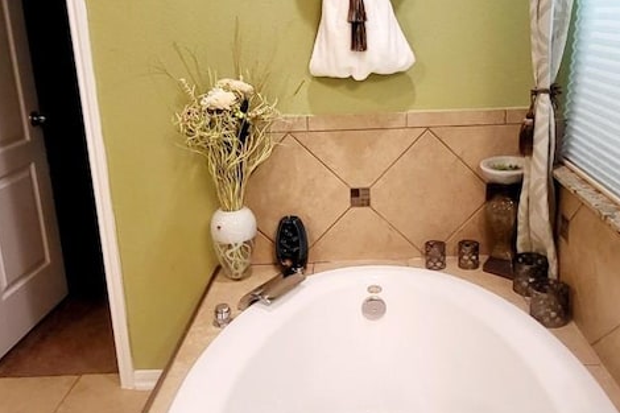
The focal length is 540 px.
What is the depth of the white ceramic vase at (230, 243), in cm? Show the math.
Opposite edges: (231, 210), (239, 280)
True size ~ 21.0 cm
Apparent size = sqrt((239 - 231)**2 + (280 - 210)**2) = 70 px
Distance from the camera = focal length * true size / apparent size = 540 * 21.0 / 70 = 162.0 cm
